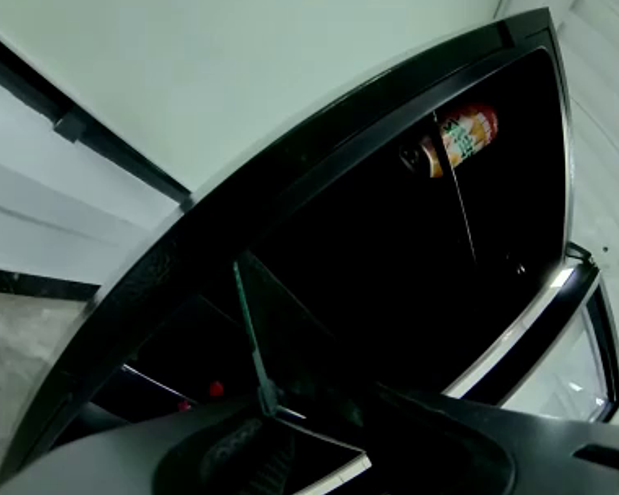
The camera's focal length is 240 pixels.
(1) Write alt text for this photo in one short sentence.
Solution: A colorful can lies in a very dark, black-framed space.
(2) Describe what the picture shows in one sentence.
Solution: A wrist-camera view shows a can with red, orange and green markings inside a dark, black-edged area, with pale surfaces around it and dark gripper parts along the bottom.
(3) Can you tell how far the spot at pixel (458, 142) is from the camera in centimeters? A rough figure will do. Leave out the unit.
Solution: 22
(4) From this vantage point, how far off is pixel (463, 98) in centimeters? A rough figure will do. Leave out the unit.
Solution: 22
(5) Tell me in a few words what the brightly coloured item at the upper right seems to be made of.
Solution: Metal, probably aluminum
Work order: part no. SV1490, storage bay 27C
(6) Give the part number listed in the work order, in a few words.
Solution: SV1490
(7) From where this photo was taken, how far away is pixel (346, 142) in centimeters? A rough figure will do. Leave out the unit.
Solution: 12
